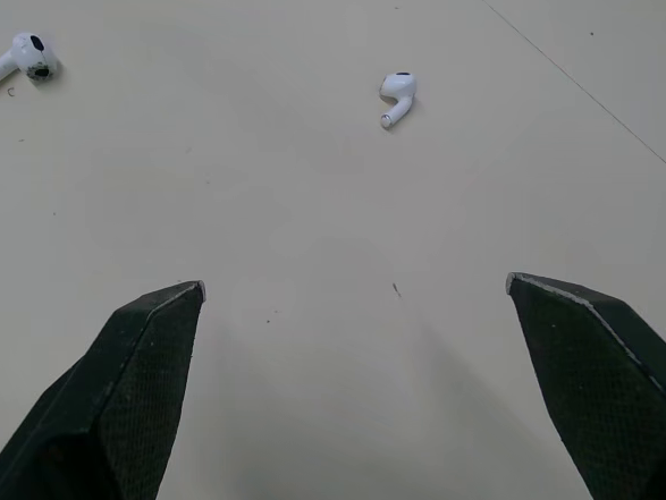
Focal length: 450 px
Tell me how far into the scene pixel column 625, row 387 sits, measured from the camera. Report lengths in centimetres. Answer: 6.6 centimetres from the camera.
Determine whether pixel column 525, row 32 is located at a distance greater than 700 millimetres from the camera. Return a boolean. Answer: False
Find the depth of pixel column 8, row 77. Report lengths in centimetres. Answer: Around 18.8 centimetres.
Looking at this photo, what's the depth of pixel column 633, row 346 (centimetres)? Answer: 6.7 centimetres.
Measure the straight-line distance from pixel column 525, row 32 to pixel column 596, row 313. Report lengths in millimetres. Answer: Around 280 millimetres.
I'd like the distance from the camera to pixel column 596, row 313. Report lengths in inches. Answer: That's 2.9 inches.
